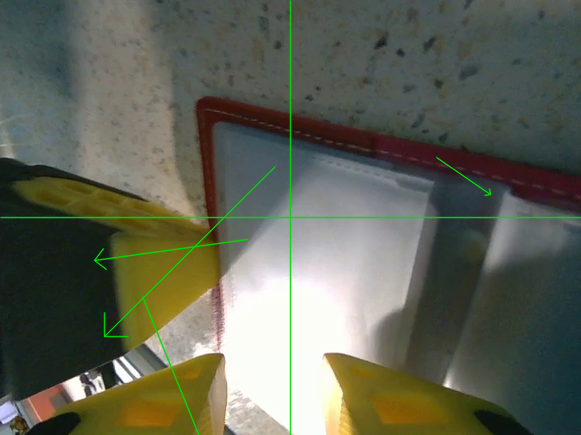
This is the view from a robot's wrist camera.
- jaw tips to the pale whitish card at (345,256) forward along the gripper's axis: 0.9 centimetres
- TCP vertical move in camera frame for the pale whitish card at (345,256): up
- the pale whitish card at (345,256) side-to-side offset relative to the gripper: right: 1.6 centimetres
